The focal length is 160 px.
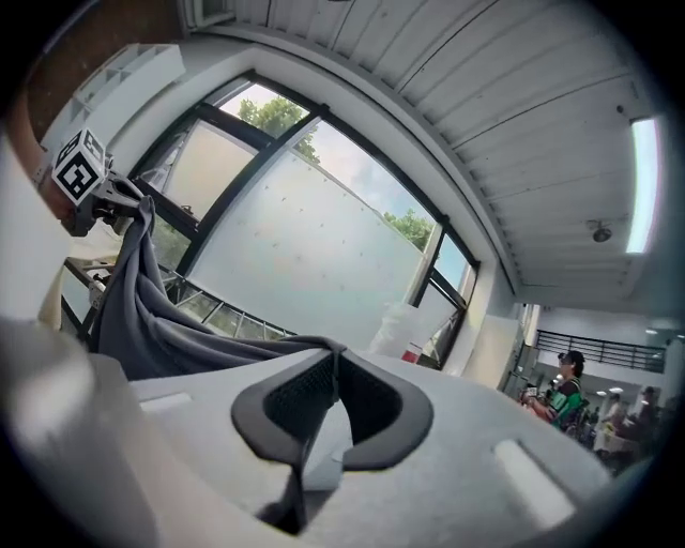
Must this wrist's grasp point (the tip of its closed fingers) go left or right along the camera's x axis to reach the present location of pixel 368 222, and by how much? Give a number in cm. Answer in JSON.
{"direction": "right", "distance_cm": 24.3}

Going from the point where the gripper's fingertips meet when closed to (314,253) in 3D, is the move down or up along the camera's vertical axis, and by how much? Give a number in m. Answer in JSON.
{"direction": "up", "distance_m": 0.176}

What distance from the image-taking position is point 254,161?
0.908 meters

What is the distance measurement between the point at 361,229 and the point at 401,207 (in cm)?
52.9

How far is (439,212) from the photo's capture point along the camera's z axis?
1592mm

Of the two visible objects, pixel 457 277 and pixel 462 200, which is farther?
pixel 457 277

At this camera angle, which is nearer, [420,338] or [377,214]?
[420,338]

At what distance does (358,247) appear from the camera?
1.281 m

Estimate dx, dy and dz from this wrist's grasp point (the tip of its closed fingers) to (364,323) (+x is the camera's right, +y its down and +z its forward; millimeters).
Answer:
(206, 398, 1199)

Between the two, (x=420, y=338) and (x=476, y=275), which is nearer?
(x=420, y=338)

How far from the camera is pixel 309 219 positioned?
1149mm

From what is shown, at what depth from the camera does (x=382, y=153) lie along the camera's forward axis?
4.361 ft

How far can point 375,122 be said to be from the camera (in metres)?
1.059

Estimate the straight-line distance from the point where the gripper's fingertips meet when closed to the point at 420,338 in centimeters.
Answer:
80.9

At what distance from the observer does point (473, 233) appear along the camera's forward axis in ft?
5.059

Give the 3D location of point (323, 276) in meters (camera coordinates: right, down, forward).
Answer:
(-0.125, 0.049, 1.188)

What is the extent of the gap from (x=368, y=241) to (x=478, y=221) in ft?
4.395

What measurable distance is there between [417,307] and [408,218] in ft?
2.807

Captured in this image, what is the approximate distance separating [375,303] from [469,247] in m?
1.570

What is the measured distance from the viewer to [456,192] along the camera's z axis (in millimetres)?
1274

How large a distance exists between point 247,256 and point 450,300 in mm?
2079

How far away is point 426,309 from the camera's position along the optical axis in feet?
5.105

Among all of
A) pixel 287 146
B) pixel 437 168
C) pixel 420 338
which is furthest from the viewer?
pixel 437 168

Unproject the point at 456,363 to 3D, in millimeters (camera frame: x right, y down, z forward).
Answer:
(1303, 1052, 1439)

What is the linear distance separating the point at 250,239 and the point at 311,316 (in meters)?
0.698

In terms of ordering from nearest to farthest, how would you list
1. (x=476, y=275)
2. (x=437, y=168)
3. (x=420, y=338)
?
(x=420, y=338), (x=437, y=168), (x=476, y=275)

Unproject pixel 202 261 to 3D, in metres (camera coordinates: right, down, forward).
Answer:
(-0.931, -0.056, 0.897)
